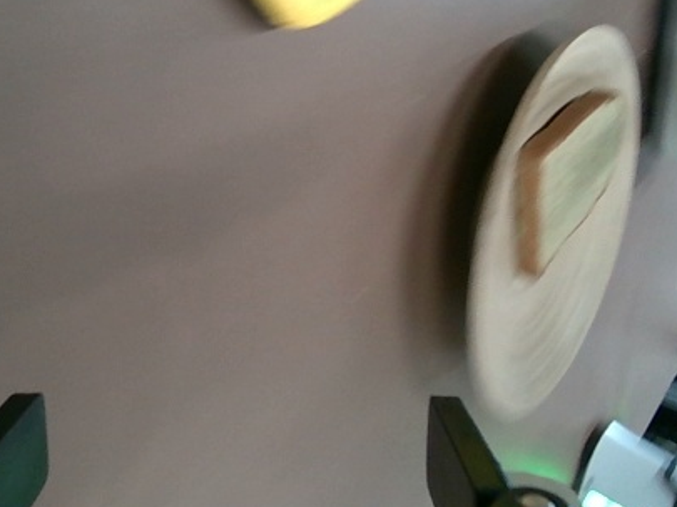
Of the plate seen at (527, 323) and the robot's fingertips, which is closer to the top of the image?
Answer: the plate seen at (527, 323)
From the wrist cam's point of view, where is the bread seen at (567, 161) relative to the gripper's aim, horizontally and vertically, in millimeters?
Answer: right: 213, up: 56
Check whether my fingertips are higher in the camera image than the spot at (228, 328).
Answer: no
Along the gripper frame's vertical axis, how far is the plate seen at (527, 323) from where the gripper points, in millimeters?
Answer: down: 76
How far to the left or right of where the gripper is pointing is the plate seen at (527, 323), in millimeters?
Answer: right: 210
